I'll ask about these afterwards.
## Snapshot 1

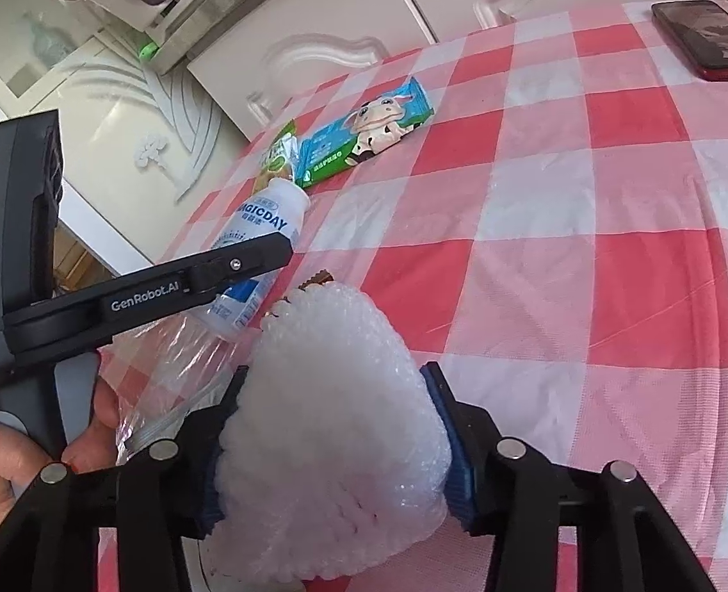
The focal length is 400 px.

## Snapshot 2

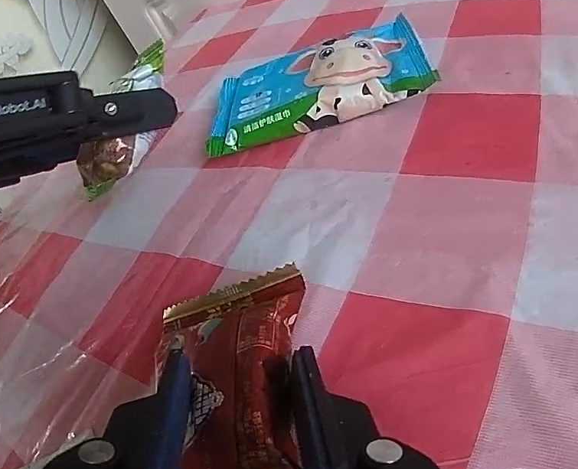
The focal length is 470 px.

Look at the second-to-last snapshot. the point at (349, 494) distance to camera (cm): 8.5
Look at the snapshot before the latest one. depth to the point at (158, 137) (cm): 60.2
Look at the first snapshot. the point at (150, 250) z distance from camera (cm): 61.7
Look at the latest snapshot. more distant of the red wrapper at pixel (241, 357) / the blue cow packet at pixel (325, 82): blue cow packet
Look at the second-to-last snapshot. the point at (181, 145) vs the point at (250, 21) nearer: point at (250, 21)
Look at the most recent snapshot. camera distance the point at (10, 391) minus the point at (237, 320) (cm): 5.8
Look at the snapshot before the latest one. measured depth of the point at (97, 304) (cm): 11.2
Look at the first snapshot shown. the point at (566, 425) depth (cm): 10.7
